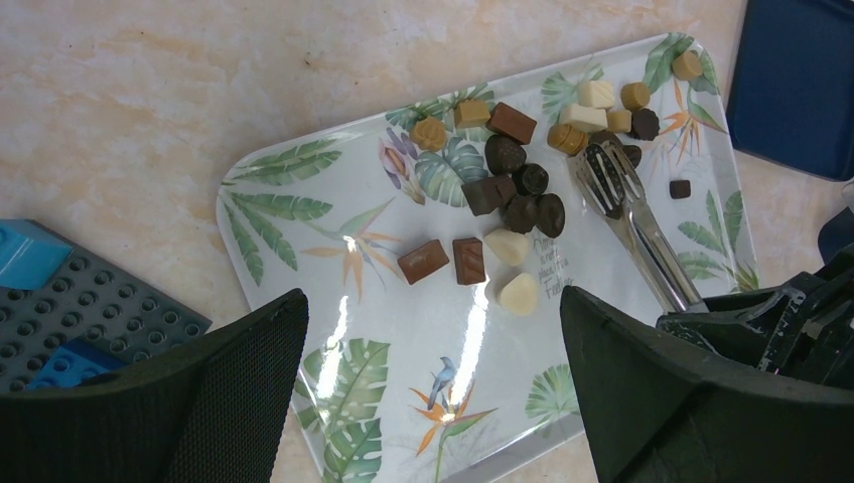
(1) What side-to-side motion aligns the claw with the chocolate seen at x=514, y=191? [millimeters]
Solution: 63 millimetres right
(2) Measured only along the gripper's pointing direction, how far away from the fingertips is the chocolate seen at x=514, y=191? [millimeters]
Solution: 171 millimetres
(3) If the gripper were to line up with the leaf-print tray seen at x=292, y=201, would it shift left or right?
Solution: Left
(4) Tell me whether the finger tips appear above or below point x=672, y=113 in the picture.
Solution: Below
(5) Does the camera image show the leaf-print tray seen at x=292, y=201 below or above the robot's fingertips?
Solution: Above
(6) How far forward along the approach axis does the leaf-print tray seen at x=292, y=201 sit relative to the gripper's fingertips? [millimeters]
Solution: 144 millimetres
